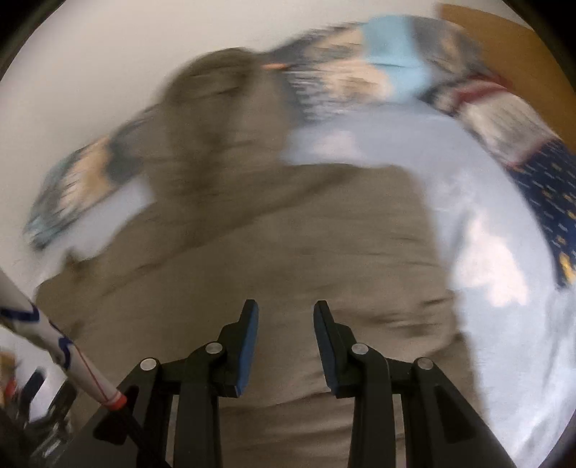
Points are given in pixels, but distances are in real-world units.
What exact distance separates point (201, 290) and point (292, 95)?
390 mm

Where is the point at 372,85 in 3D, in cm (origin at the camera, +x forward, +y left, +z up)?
(33.9, -18.2, 33.4)

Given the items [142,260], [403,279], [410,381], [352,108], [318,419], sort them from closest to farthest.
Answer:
[410,381] → [318,419] → [403,279] → [142,260] → [352,108]

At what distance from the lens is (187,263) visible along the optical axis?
20.9 cm

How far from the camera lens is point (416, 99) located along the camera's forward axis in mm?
425

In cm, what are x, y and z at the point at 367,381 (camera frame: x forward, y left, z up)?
(5.8, -2.6, -4.3)

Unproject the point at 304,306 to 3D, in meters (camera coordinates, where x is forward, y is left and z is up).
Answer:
(0.160, -0.015, -0.043)

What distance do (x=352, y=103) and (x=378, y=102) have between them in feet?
0.228

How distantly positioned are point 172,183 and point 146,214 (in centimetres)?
7.4

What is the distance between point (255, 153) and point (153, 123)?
0.178 metres

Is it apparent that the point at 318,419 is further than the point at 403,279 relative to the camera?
No

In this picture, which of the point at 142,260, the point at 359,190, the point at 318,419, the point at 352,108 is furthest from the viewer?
the point at 352,108

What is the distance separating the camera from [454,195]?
0.238 metres

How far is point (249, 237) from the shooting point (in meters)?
0.205

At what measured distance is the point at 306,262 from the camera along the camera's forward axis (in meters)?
0.178

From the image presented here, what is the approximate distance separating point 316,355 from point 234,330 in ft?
0.260

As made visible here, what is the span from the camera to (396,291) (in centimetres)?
14.9

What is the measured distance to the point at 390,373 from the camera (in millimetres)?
64

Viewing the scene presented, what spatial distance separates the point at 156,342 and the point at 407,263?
0.226 m

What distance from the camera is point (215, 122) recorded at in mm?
346

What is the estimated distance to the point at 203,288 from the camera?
0.187 metres

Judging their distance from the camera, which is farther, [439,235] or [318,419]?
[439,235]
